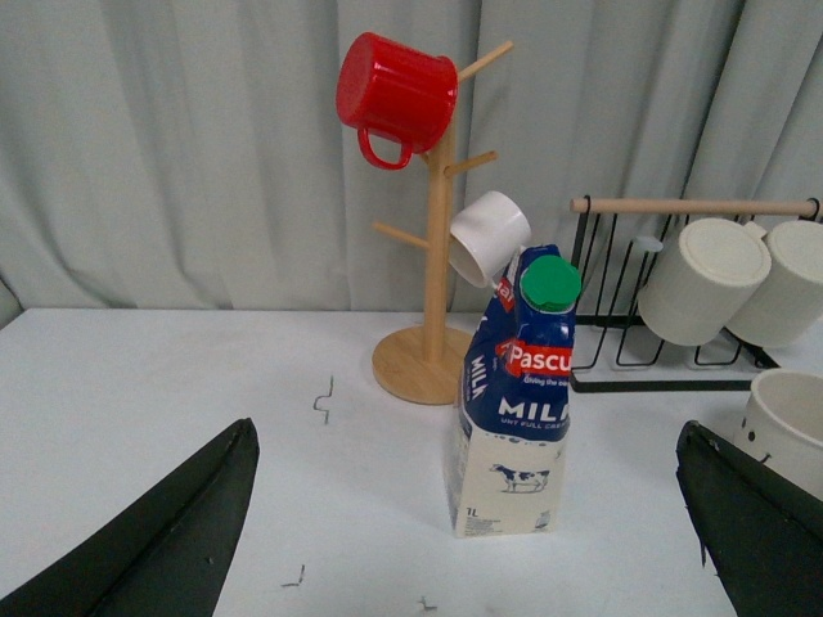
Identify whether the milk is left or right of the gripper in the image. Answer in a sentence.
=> To center on the milk, the arm must translate right.
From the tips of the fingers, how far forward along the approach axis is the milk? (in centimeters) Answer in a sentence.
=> The approach depth from the fingertips to the milk is about 14.7 cm.
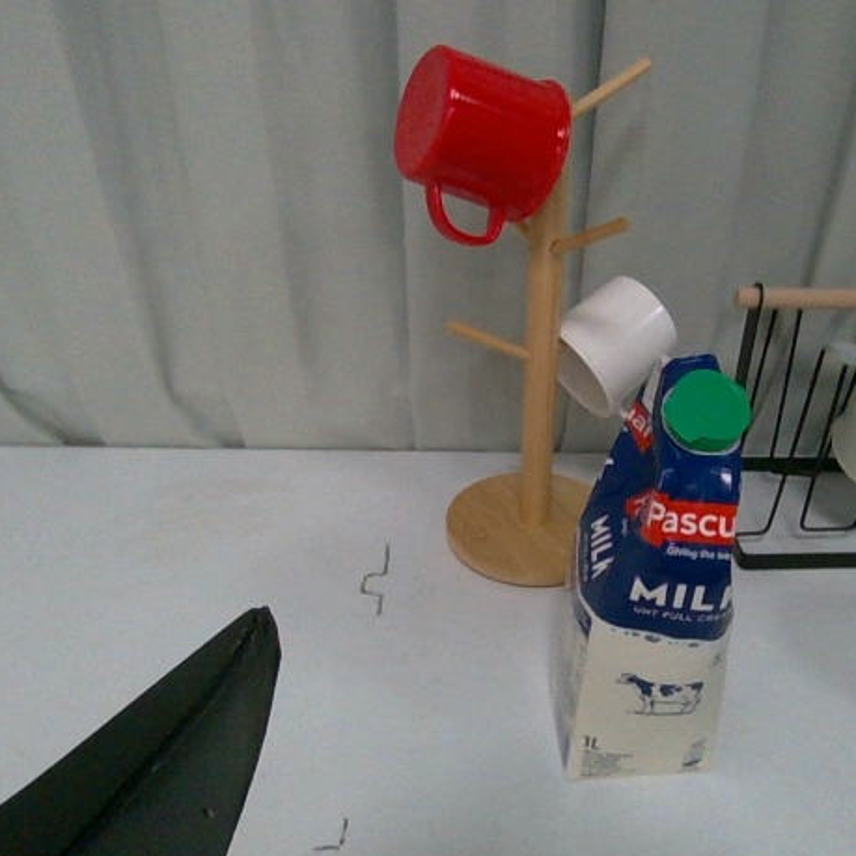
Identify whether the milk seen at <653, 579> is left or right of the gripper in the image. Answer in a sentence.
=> To center on the milk seen at <653, 579>, the arm must translate right.
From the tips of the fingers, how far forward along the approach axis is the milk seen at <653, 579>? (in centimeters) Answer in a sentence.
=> The approach depth from the fingertips to the milk seen at <653, 579> is about 14.6 cm.
